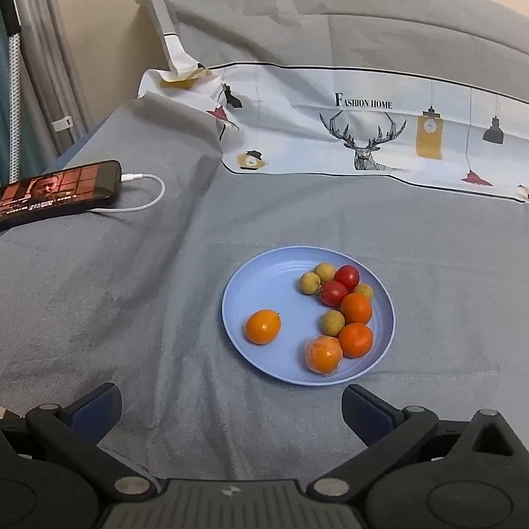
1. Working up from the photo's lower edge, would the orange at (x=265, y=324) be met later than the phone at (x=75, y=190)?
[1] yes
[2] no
2
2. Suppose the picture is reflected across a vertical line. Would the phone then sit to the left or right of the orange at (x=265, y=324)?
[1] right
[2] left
1
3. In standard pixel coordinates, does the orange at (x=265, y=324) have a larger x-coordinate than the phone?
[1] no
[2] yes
2
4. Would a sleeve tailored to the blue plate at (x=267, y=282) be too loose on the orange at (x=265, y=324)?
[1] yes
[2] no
1
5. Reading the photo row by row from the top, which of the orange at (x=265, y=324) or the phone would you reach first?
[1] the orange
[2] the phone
2
